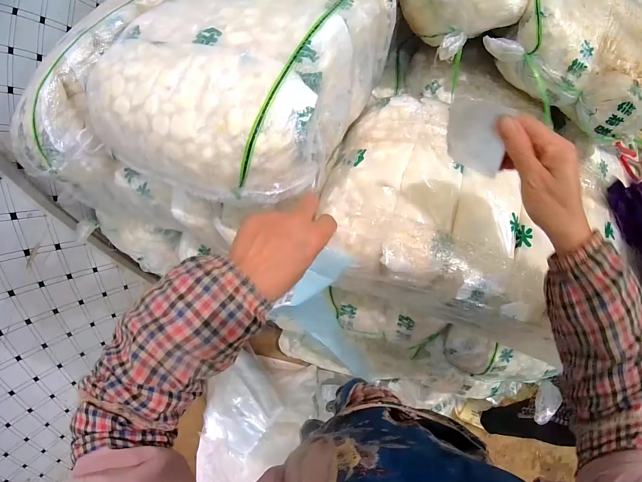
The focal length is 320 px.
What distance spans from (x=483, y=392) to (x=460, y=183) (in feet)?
2.345

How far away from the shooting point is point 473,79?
45.1 cm

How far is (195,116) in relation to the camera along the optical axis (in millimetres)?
253

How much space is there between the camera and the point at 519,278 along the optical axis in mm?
308

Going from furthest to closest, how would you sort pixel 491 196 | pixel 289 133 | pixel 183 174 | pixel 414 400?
pixel 414 400 > pixel 491 196 > pixel 183 174 > pixel 289 133

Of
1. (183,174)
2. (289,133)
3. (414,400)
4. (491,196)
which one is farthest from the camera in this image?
(414,400)

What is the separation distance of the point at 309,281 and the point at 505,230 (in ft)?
0.755

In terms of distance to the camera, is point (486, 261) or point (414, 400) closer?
point (486, 261)

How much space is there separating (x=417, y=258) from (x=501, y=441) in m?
1.178

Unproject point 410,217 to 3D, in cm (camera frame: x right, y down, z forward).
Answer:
(9.4, -2.6, 33.4)

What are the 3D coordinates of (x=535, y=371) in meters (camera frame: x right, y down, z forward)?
(0.385, 0.226, 0.449)

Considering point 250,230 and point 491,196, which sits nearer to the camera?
point 250,230

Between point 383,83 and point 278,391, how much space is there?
1.024 meters

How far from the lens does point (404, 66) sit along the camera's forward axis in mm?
497

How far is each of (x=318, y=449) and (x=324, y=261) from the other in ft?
0.642

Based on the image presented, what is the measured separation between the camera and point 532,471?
3.018ft

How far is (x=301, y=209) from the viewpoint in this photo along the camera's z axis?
0.283m

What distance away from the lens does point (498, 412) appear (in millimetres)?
849

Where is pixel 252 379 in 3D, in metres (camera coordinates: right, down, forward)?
(-0.265, 0.503, 1.097)

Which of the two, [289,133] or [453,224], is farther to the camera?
[453,224]

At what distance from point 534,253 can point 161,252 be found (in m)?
0.661

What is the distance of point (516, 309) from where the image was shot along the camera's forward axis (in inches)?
12.34

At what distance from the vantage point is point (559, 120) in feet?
1.492
